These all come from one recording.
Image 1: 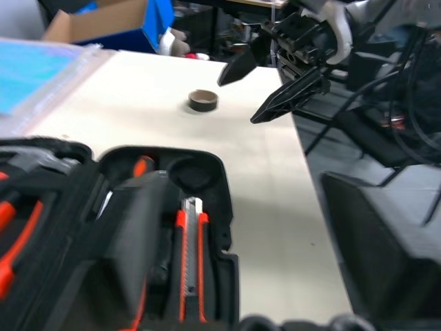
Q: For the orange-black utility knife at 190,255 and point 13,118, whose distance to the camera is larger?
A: point 13,118
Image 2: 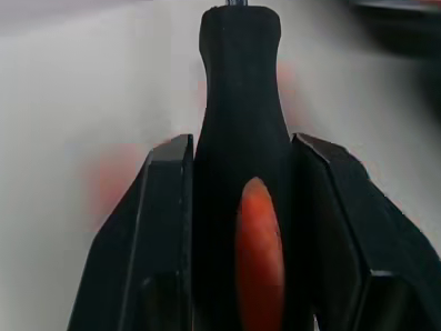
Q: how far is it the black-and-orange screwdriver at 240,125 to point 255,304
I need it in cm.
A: 3.2
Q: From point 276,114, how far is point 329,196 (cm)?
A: 2.4
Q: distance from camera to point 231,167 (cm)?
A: 8.0
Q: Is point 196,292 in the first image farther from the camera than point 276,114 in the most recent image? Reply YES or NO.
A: YES
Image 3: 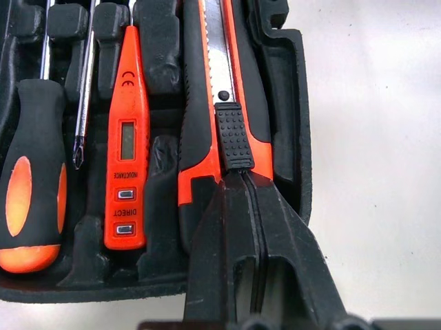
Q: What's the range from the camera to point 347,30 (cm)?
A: 14.2
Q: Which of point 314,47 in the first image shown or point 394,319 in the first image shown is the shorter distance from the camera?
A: point 394,319 in the first image shown
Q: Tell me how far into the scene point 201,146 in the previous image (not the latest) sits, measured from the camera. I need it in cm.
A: 8.6
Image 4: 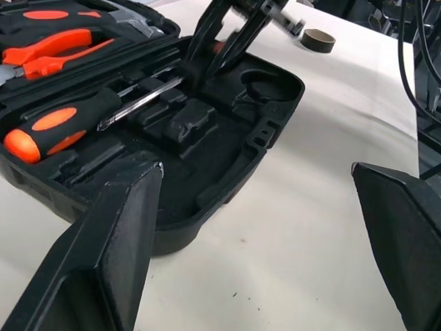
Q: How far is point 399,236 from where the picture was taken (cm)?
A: 7.6
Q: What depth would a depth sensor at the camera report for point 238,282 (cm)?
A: 16.8
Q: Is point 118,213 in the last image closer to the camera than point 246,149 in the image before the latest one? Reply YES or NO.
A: YES
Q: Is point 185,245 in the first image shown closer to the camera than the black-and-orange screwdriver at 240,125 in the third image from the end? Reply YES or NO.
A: NO
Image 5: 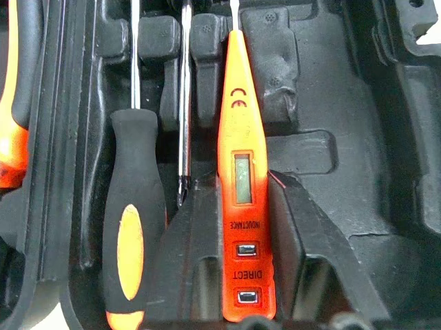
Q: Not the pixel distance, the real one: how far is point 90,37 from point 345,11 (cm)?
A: 10.6
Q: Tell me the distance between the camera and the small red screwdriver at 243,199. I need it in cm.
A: 8.6
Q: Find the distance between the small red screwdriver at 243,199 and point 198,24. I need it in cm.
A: 6.9
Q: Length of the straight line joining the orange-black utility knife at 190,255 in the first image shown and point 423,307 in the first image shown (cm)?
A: 16.8
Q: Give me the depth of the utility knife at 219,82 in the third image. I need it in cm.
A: 11.8
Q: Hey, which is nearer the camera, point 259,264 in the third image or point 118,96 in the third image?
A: point 259,264 in the third image
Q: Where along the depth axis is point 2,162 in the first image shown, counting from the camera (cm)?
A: 26.4
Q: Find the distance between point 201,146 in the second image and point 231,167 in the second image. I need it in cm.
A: 0.9
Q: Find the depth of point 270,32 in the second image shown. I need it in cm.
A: 9.8
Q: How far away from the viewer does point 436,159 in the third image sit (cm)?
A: 12.4
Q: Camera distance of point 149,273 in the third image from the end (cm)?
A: 9.9
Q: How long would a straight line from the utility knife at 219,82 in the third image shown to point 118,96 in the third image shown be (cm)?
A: 4.4
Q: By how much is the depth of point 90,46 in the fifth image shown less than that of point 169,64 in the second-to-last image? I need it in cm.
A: 18.4
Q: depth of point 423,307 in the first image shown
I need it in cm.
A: 6.3
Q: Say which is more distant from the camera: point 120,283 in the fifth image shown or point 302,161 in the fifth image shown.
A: point 302,161 in the fifth image shown
